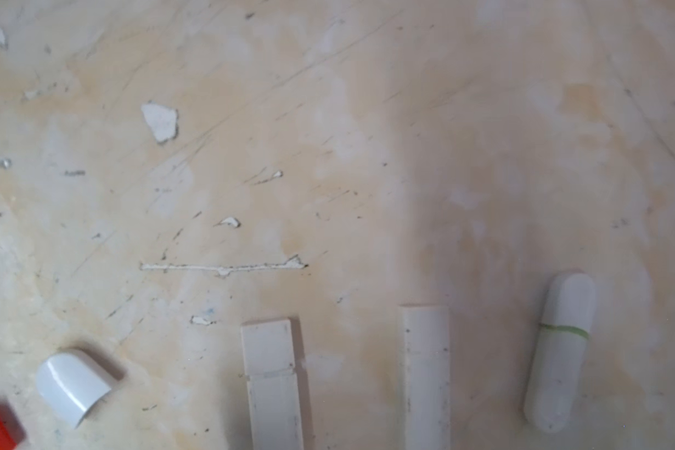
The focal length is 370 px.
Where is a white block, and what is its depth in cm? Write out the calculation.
Pixel: (266, 338)
Endpoints: (250, 412), (299, 406)
Apparent size = √((299 − 250)² + (412 − 406)²) = 49 px
Real size ≈ 1.8 cm
Distance from the camera = focal length × real size ÷ apparent size = 370 × 1.8 ÷ 49 = 13.6 cm
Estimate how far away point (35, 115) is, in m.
0.12
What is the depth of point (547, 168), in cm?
15.0
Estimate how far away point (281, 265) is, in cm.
13.5
